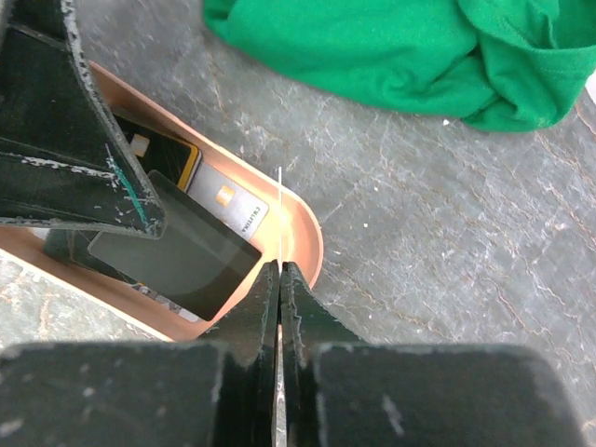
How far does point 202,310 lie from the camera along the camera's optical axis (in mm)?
238

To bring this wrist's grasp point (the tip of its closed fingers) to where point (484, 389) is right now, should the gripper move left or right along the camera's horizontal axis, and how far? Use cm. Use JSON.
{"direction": "right", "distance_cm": 2.1}

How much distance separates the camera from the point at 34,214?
0.144 meters

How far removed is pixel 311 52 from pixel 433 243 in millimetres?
156

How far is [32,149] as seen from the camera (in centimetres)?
13.8

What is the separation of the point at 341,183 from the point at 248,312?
0.188 meters

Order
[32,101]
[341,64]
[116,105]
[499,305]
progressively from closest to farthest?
1. [32,101]
2. [116,105]
3. [341,64]
4. [499,305]

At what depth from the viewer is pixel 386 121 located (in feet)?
0.919

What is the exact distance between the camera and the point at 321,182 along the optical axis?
26.8cm

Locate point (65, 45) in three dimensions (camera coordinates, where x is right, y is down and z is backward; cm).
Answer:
(-7.6, -5.8, -12.8)

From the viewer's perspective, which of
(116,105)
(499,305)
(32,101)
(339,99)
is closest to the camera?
(32,101)

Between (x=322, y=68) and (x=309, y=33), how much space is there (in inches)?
0.96

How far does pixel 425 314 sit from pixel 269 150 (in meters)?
0.159

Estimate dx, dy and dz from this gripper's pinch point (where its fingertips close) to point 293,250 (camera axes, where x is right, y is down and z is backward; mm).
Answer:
(4, -1, -96)

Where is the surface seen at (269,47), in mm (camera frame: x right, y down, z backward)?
(-16, -98, -224)

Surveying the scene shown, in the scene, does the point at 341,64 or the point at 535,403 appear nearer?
the point at 535,403

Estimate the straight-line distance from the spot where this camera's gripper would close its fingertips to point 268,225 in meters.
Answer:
0.107

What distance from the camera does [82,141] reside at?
0.146 metres

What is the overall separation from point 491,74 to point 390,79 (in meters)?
0.062

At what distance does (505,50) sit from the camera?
0.794 ft

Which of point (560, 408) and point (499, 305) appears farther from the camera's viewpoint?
point (499, 305)

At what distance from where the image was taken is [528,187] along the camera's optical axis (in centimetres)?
31.1

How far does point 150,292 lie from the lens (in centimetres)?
22.9

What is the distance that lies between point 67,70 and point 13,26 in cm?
1.9

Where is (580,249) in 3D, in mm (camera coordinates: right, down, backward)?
(224, 20, -325)

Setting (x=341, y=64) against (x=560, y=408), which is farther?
(x=341, y=64)

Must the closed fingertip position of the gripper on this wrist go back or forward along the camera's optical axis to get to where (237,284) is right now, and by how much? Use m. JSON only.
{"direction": "forward", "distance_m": 0.098}
